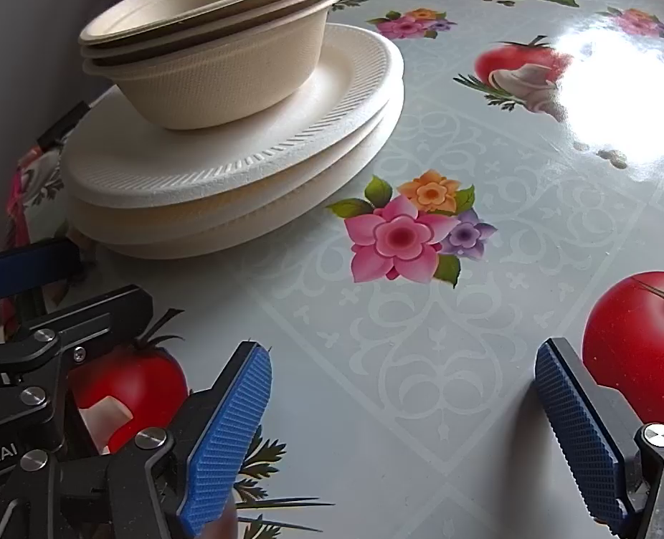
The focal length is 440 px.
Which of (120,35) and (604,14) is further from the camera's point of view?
(604,14)

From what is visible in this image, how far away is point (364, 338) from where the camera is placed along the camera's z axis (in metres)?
0.14

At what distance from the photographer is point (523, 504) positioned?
96 millimetres

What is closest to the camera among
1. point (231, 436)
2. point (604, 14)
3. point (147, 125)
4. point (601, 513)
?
point (601, 513)

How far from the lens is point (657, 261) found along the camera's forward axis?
0.12m

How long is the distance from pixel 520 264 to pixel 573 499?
0.08m

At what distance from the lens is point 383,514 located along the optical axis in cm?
10.3

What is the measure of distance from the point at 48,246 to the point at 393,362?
15.5 centimetres

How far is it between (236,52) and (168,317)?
3.94 inches

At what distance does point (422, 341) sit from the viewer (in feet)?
0.43

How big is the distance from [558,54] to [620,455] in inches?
9.07

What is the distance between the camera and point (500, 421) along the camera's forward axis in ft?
0.36

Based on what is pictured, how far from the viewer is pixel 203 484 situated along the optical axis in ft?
0.25

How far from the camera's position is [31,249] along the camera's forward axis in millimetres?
162

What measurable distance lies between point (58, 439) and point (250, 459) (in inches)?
2.19

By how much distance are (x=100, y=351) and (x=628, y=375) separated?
168 mm

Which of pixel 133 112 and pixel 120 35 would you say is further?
pixel 133 112

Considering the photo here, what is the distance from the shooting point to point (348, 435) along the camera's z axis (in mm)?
119

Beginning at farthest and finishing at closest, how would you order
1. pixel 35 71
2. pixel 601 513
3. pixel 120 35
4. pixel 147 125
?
pixel 35 71
pixel 147 125
pixel 120 35
pixel 601 513

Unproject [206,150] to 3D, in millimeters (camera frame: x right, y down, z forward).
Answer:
(-54, -49, 176)

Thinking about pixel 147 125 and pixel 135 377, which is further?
pixel 147 125

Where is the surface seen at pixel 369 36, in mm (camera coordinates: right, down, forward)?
(17, -122, 209)

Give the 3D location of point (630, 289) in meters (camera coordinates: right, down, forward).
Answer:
(0.098, 0.009, 0.122)
